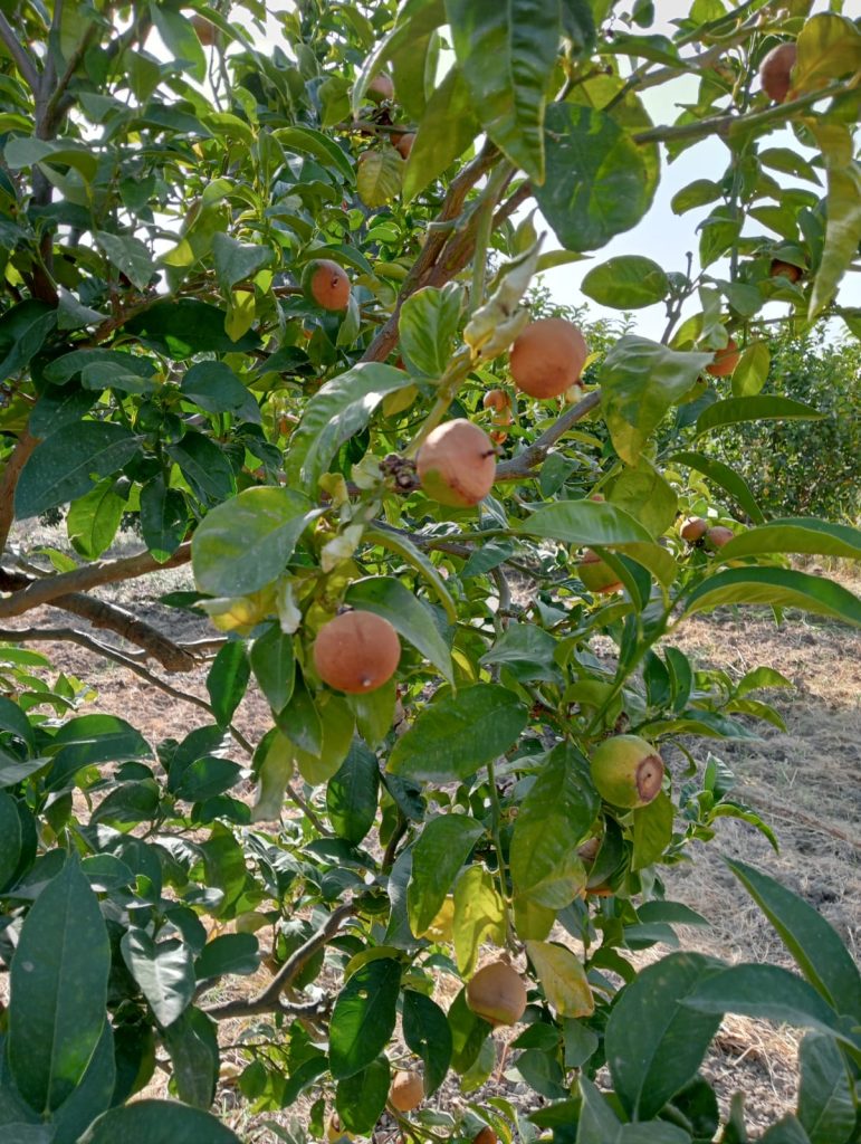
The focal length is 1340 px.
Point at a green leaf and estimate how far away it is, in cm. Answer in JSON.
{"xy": [57, 991], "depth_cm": 65.5}
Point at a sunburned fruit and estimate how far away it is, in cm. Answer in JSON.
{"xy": [457, 464], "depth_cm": 66.1}
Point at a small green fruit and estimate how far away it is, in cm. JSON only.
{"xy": [627, 771], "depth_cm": 77.8}
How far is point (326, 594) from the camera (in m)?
0.707
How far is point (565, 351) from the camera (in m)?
0.732
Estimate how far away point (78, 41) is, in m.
1.064
